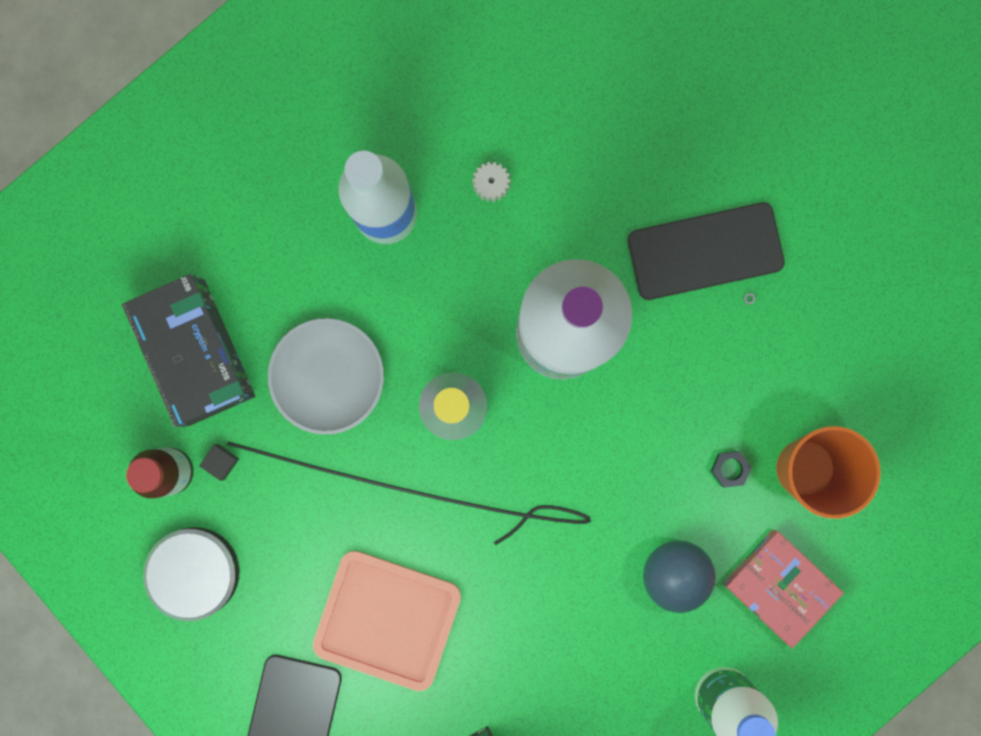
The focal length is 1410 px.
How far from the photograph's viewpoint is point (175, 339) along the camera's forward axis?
1283mm

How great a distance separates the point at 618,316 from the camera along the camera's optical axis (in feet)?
3.57

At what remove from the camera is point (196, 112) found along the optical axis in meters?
1.35

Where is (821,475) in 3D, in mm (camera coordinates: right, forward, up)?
(314, 1335, -102)

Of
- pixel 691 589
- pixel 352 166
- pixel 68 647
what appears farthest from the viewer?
pixel 68 647

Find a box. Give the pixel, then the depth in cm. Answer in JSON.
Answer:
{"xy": [188, 350], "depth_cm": 128.2}

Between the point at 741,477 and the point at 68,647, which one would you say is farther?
the point at 68,647

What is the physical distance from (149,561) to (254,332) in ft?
0.77

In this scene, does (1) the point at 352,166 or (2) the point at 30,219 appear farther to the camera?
(2) the point at 30,219

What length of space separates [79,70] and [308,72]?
1.05 metres

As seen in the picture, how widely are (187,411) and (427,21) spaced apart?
438mm

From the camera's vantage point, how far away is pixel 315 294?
1347mm

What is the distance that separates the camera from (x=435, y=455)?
134.1 cm

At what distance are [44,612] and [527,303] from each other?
141.4 centimetres

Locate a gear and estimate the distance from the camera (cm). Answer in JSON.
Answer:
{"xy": [488, 176], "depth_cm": 133.1}

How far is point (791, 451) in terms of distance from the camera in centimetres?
124.1

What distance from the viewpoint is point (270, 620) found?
1.34m

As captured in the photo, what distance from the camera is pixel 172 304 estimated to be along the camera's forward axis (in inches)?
50.55

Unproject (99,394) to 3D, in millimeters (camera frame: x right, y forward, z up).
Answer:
(-374, 1344, -25)
